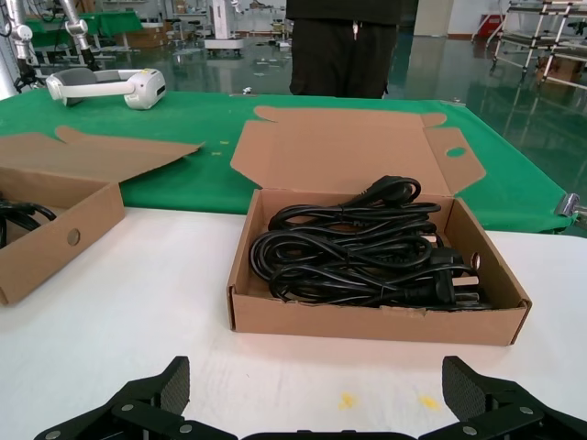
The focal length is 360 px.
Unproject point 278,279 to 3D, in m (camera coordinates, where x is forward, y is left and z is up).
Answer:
(0.312, 0.015, -0.050)

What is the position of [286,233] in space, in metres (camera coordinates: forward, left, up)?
(0.365, 0.009, -0.012)

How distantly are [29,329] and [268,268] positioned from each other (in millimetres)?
221

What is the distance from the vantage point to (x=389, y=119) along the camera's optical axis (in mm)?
577

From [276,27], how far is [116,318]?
6.059 meters

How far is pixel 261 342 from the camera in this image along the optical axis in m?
0.309

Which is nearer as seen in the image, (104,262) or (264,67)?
(104,262)

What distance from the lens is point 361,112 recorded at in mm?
590

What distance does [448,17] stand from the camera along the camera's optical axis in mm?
5645

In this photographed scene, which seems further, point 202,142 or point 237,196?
point 202,142

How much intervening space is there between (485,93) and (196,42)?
168.09 inches

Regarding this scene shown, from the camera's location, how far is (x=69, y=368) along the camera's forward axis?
0.938ft

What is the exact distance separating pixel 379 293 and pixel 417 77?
451.9 cm

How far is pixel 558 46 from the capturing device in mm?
3944

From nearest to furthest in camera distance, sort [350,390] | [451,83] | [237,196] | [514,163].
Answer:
[350,390] → [237,196] → [514,163] → [451,83]

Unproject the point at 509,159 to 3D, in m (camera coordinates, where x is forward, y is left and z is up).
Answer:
(0.604, -0.363, 0.105)

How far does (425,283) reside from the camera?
1.015 ft

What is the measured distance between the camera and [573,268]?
396 millimetres

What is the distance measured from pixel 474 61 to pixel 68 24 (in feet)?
15.734

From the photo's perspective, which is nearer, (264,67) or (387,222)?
(387,222)

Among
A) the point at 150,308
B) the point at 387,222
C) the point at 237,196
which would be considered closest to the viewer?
the point at 150,308

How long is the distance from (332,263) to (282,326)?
8.7cm

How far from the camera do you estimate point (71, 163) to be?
54.8 centimetres
